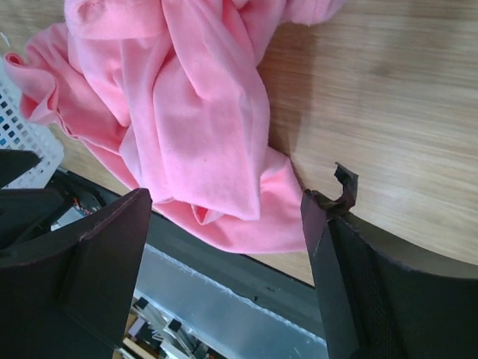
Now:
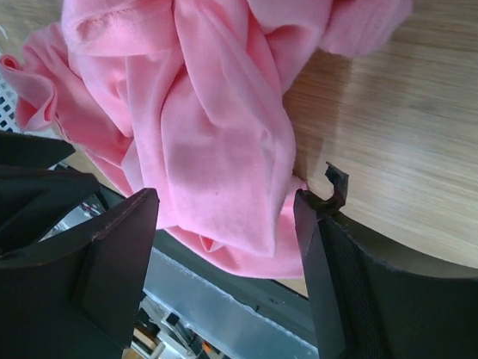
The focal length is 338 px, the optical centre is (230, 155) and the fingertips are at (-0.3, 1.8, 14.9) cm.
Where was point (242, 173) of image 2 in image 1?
[226, 140]
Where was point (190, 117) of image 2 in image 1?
[179, 91]
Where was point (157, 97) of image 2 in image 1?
[149, 77]
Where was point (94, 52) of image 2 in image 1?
[93, 35]
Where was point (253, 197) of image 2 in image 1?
[237, 162]
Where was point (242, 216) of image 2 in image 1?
[229, 181]
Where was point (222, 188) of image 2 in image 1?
[209, 154]
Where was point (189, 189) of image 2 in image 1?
[181, 158]
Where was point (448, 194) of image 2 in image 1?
[413, 153]
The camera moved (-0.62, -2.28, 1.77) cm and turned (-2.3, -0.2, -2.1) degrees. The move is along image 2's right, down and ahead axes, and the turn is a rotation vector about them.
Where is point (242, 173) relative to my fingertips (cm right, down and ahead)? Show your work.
Same point in image 1: (226, 140)
Lens distortion: small
With the camera's turn undone = (226, 140) rotated by (2.3, 0.2, 2.1) degrees = (228, 126)
Shift in y = 126 - 173 = -47 px
Pixels from centre = 126 - 155 = -29 px
Depth = (focal length * move down - pixels from centre * move ahead) / shift = (338 * (-2.28) - (-29) * 1.77) / (-47) = (-770.64 - (-51.33)) / (-47) = -719.31 / (-47) = 15.3 cm
Right of the camera = (x - centre x) * depth / focal length = (242 - 230) * 15.3 / 338 = 0.5 cm
Down from the camera = (y - centre y) * depth / focal length = (173 - 155) * 15.3 / 338 = 0.8 cm
From the fingertips = (right, down, depth) - fingertips = (0.5, 0.8, 15.3) - (-0.3, 1.8, 14.9) = (0.8, -1.0, 0.4) cm
Between the fingers? maybe
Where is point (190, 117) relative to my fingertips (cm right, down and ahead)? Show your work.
Same point in image 1: (179, 91)
Lens distortion: small
With the camera's turn undone = (179, 91) rotated by (2.3, 0.2, 2.1) degrees = (182, 75)
Shift in y = 75 - 117 = -42 px
Pixels from centre = 75 - 155 = -80 px
Depth = (focal length * move down - pixels from centre * move ahead) / shift = (338 * (-2.28) - (-80) * 1.77) / (-42) = (-770.64 - (-141.6)) / (-42) = -629.04 / (-42) = 15.0 cm
Right of the camera = (x - centre x) * depth / focal length = (190 - 230) * 15.0 / 338 = -1.8 cm
Down from the camera = (y - centre y) * depth / focal length = (117 - 155) * 15.0 / 338 = -1.7 cm
From the fingertips = (right, down, depth) - fingertips = (-1.8, -1.7, 15.0) - (-0.3, 1.8, 14.9) = (-1.5, -3.5, 0.1) cm
Between the fingers? no
